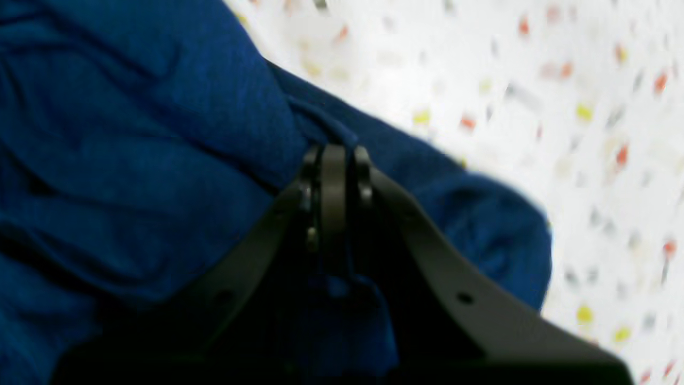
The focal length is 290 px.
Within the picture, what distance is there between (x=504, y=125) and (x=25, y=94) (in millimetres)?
224

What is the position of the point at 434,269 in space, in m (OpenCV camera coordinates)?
(0.020, 0.017, 0.065)

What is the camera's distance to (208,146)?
123 millimetres

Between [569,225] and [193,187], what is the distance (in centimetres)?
19.4

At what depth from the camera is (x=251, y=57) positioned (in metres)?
0.12

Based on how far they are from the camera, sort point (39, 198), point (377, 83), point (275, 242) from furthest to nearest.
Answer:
point (377, 83) > point (39, 198) > point (275, 242)

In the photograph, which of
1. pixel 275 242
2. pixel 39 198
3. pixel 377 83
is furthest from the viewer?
pixel 377 83

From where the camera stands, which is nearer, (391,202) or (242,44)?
(391,202)

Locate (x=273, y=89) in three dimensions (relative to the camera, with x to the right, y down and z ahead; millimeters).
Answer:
(-29, -43, 121)

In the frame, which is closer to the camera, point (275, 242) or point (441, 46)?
point (275, 242)

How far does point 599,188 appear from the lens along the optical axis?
0.17 meters

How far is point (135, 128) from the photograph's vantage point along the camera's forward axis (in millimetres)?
122

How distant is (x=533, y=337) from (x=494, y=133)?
136 millimetres

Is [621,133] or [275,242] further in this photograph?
[621,133]

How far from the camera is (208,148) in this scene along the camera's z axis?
12.4 centimetres

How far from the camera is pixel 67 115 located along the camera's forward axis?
0.12 meters

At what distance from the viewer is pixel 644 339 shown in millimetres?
162

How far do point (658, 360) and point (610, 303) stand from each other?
0.146ft

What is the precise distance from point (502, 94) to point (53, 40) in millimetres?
213

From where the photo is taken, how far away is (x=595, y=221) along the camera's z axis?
0.16m

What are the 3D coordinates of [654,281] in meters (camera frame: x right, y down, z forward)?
(0.178, 0.050, 0.164)

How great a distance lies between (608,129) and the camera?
0.17 meters

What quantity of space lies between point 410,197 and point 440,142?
0.08 meters
